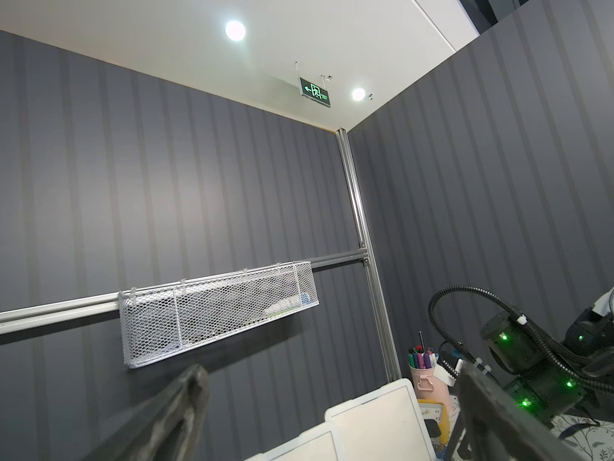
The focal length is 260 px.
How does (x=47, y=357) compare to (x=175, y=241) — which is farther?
(x=175, y=241)

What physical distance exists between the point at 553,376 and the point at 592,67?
0.644 meters

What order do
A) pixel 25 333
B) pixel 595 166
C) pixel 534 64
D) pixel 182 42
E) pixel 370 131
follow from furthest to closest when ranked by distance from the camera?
1. pixel 182 42
2. pixel 370 131
3. pixel 534 64
4. pixel 595 166
5. pixel 25 333

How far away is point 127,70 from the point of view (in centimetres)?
61.0

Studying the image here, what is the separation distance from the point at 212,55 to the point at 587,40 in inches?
68.12

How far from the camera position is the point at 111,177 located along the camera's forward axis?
1.797ft

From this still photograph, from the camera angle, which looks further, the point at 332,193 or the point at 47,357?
the point at 332,193

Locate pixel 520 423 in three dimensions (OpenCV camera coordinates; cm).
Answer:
(5.5, 4.6, 6.2)

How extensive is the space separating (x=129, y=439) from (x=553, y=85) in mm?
896

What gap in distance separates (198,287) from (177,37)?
1562 mm

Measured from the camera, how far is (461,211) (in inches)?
29.37

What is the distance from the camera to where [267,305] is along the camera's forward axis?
1.876 feet

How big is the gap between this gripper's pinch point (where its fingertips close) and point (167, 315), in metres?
0.432

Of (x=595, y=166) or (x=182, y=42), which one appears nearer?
(x=595, y=166)

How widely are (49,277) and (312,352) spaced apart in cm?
60.1

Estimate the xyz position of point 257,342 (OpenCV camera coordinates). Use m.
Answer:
(-0.122, 0.268, 0.672)

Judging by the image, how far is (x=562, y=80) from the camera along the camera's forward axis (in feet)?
1.832

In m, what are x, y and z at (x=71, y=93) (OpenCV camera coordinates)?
(-0.448, -0.246, 0.537)

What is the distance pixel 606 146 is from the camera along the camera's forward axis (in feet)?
1.674

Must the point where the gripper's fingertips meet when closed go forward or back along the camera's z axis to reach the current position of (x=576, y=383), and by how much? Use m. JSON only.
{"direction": "forward", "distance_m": 0.201}

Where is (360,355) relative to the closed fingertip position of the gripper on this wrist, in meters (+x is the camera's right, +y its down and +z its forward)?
(0.182, 0.357, 0.793)

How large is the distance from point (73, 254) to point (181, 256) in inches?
6.75

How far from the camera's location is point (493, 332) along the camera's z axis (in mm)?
350

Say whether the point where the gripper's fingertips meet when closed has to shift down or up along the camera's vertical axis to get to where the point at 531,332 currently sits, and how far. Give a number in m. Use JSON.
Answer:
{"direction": "down", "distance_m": 0.080}

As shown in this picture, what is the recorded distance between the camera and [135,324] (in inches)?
16.83

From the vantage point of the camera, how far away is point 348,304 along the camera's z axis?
2.970 ft

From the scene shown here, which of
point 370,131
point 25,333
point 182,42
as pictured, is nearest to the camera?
point 25,333
